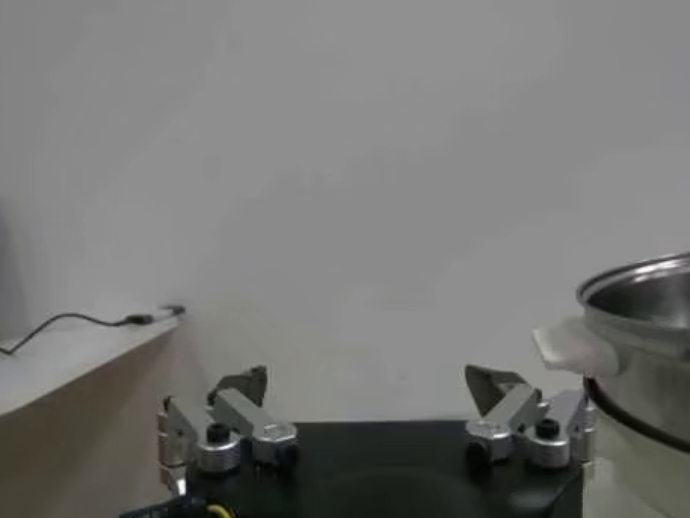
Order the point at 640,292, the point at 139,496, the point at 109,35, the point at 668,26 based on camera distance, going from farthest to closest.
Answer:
1. the point at 139,496
2. the point at 109,35
3. the point at 668,26
4. the point at 640,292

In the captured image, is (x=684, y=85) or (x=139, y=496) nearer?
(x=684, y=85)

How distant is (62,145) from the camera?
734 millimetres

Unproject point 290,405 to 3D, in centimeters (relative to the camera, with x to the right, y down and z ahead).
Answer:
(-8.1, 21.7, 73.7)

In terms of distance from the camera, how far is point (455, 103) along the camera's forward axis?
0.65 m

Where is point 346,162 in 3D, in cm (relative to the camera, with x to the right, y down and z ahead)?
(0.2, -13.2, 67.9)

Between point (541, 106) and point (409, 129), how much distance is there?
16.9 cm

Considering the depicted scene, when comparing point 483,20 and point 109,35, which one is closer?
point 483,20

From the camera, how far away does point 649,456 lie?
0.981 ft

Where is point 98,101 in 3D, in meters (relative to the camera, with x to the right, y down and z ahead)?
(-0.360, -0.229, 0.718)

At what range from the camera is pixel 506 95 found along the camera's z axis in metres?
0.64

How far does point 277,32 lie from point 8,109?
0.43m

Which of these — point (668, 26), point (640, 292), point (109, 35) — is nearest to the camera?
point (640, 292)

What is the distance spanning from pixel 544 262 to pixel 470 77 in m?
0.26

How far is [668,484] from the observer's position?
0.29 meters

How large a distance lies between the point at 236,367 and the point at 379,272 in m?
0.26

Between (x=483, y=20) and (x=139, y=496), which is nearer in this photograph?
(x=483, y=20)

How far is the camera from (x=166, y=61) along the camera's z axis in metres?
0.70

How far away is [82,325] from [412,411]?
1.662 ft

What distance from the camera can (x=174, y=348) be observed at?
74.7 cm

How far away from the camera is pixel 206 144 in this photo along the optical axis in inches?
27.68

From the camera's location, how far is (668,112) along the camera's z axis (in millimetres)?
614

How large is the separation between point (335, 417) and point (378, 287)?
0.20 m
